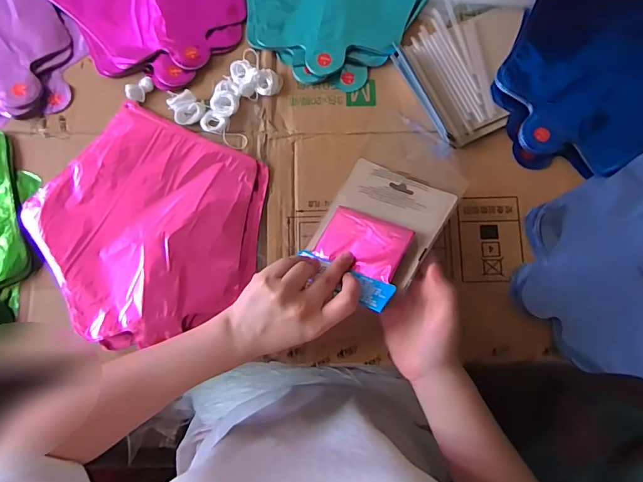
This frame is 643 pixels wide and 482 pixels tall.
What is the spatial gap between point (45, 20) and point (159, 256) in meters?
0.331

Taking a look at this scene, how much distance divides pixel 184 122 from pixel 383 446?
0.385 metres

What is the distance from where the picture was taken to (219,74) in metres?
0.495

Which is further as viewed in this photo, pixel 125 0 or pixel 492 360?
pixel 125 0

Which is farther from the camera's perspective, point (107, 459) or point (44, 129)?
point (107, 459)

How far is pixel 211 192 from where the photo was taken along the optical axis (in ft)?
1.497

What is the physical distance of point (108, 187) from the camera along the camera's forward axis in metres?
0.464

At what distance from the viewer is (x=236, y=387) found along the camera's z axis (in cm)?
56.2

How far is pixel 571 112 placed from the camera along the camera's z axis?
455 mm

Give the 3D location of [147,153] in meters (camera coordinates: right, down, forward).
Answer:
(-0.192, -0.096, 0.466)

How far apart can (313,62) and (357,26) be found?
0.067 metres

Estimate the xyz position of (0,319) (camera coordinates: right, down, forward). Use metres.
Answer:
(-0.338, 0.083, 0.449)

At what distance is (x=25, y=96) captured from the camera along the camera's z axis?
48.5 centimetres

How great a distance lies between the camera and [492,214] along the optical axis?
1.508ft

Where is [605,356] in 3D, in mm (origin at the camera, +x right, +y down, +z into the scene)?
(290, 118, 431)

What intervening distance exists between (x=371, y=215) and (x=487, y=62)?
0.229 m

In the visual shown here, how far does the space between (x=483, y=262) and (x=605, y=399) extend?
429mm

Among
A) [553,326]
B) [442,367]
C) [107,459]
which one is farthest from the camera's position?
[107,459]

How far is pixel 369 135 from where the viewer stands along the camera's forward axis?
47.2cm

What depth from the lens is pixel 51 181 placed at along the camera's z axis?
0.468 metres

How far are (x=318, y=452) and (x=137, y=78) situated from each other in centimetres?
44.5

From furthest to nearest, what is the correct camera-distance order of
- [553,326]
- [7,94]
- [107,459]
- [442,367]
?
[107,459] > [7,94] > [553,326] > [442,367]
